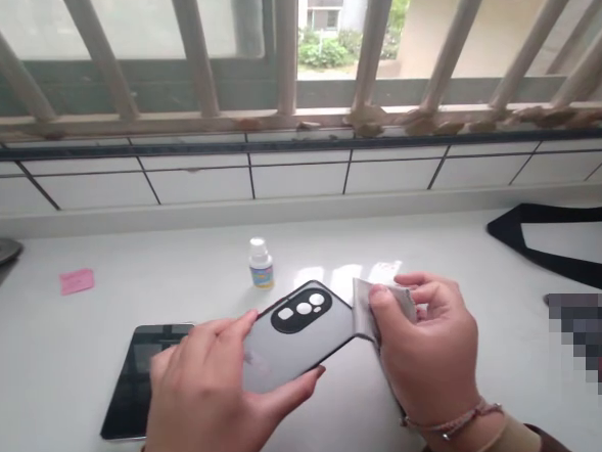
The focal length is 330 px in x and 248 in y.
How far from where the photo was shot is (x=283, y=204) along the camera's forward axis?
545 millimetres

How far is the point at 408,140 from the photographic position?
0.49 m

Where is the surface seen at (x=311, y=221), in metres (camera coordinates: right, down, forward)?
(0.017, -0.007, 0.546)

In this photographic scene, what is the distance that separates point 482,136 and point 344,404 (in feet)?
1.68

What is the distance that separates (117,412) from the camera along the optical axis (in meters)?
0.28

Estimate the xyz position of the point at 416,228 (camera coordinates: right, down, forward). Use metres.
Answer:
(0.198, 0.008, 0.566)

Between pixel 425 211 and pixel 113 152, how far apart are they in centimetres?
48.9

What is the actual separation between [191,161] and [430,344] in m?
0.42

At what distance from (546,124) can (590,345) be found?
406mm

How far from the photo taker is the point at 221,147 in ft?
1.51

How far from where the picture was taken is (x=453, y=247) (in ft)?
1.83

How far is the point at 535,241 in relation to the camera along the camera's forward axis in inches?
19.61

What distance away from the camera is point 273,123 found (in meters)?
0.45

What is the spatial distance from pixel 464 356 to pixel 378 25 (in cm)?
45.0

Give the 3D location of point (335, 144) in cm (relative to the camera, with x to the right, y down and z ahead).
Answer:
(4.9, -15.1, 48.0)

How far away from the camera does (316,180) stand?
0.53 metres

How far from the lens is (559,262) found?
484mm
